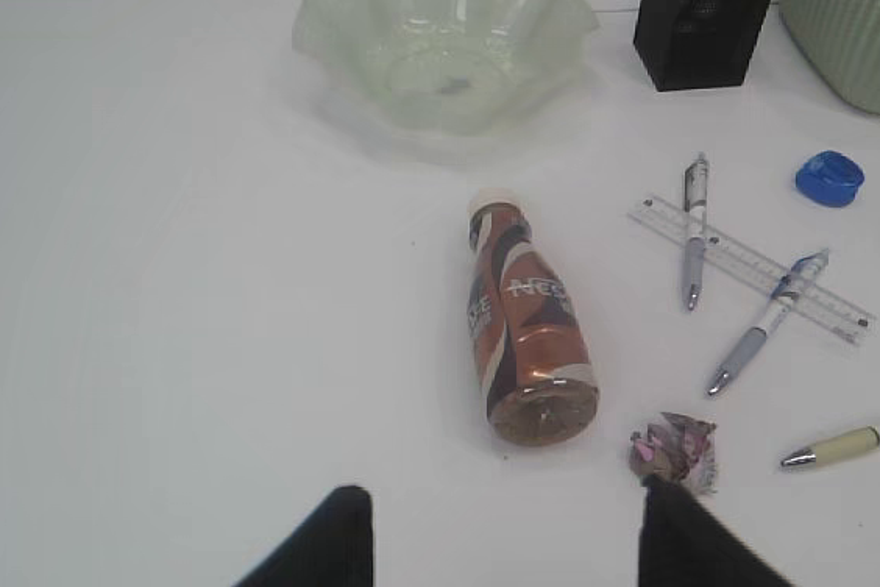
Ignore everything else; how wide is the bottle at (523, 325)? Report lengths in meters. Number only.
0.053

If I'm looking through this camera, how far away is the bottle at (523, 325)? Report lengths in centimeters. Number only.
37.7

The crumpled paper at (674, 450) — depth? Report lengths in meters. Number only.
0.381

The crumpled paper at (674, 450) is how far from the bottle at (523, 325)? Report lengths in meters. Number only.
0.097

